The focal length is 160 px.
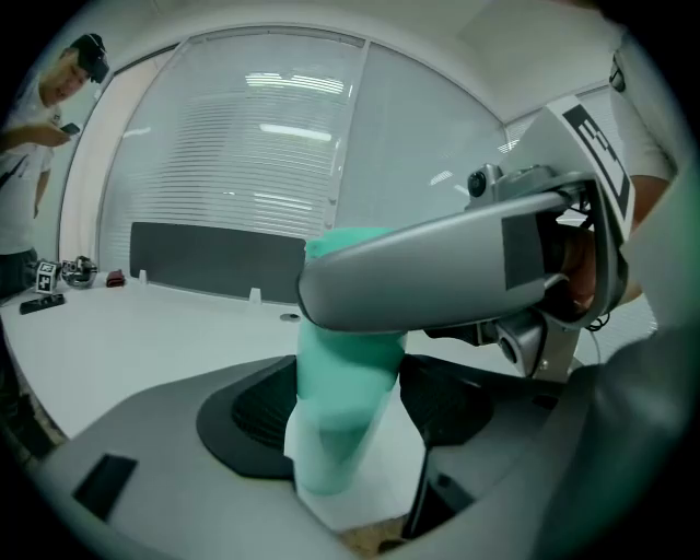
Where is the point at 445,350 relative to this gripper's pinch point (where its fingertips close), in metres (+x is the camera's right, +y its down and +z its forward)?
(0.284, 0.170, 0.324)

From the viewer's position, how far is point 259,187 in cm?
53.6

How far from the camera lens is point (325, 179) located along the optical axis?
0.59m

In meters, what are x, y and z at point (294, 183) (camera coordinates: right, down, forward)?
(-0.207, -0.358, 0.564)

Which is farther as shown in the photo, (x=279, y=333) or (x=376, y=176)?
(x=376, y=176)

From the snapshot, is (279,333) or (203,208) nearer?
(279,333)

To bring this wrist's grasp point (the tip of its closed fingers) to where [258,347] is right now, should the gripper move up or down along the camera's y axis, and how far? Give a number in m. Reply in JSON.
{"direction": "down", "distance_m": 0.103}

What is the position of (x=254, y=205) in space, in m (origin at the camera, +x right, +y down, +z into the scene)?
(-0.355, -0.270, 0.541)

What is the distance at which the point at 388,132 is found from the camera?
611 millimetres

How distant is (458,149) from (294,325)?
1223 mm

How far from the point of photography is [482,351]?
1.409 feet

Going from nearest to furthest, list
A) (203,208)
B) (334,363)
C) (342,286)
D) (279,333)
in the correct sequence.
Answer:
(342,286)
(334,363)
(279,333)
(203,208)

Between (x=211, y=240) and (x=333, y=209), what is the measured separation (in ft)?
1.55

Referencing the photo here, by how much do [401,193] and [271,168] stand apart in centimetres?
55.0

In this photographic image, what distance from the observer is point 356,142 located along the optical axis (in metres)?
0.59

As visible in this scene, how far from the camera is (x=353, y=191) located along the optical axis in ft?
2.04

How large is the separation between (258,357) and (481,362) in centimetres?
58.0

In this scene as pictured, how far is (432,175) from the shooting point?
2.279 ft

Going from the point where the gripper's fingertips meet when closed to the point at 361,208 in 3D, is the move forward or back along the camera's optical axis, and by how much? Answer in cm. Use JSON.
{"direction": "forward", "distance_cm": 53.0}

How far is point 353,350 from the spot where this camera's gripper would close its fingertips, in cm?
4.8

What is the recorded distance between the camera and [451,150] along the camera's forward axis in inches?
27.62

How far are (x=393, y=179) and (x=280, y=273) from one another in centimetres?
61.3

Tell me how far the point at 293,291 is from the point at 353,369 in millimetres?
575

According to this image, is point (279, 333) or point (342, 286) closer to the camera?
point (342, 286)

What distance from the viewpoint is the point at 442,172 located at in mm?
705

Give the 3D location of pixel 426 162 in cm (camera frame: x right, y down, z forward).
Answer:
(38.0, -56.7, 67.6)

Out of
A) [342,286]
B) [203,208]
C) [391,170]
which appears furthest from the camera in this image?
[391,170]
